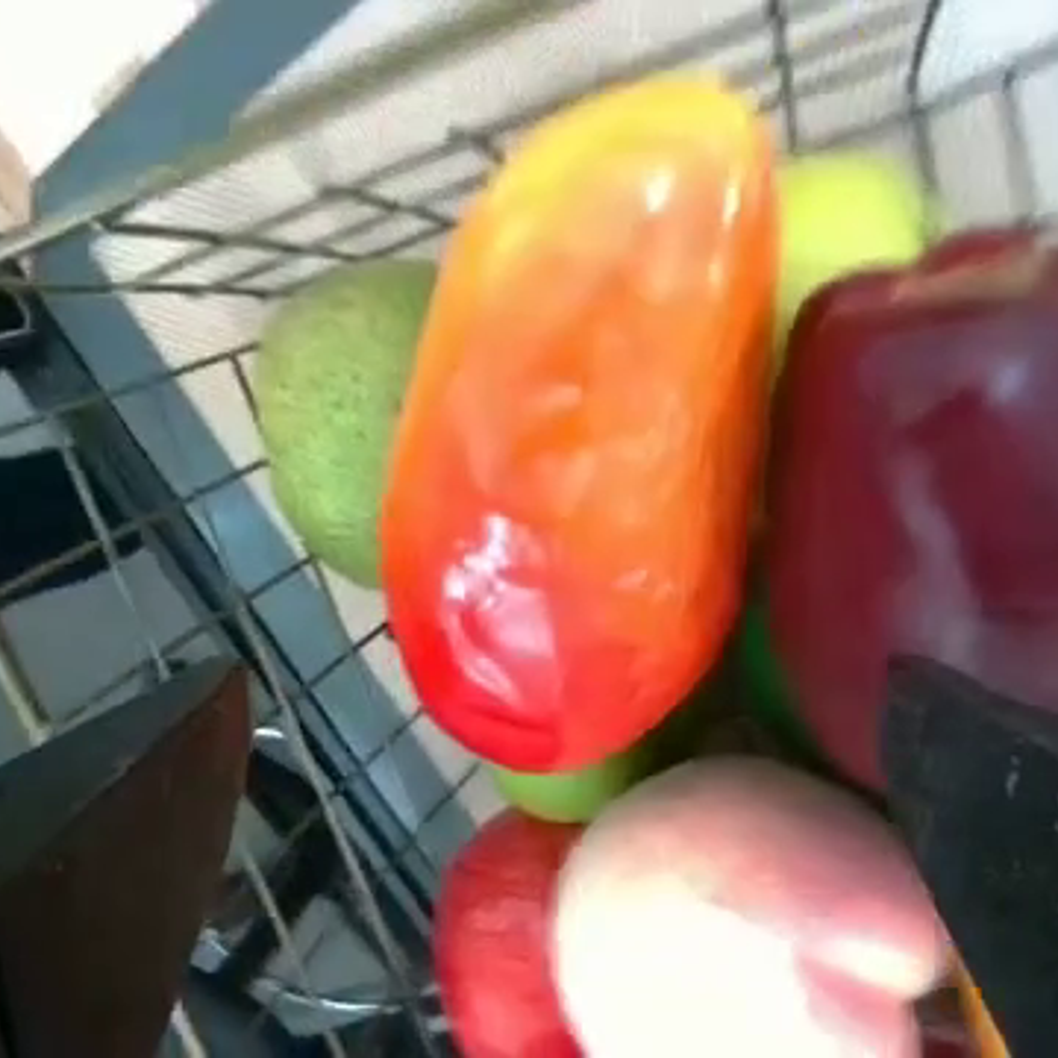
Any idea how wide the orange-and-red pepper is? Around 54 mm, I'd say.
Sanity check: how long is the orange-and-red pepper really? Maybe 108 mm.
If you stretched a string from the dark red apple at (1009, 504) straight to the orange-and-red pepper at (598, 442), how long would it be? It comes to 53 mm.
What's the range from the camera to the dark red apple? Its depth is about 118 mm.
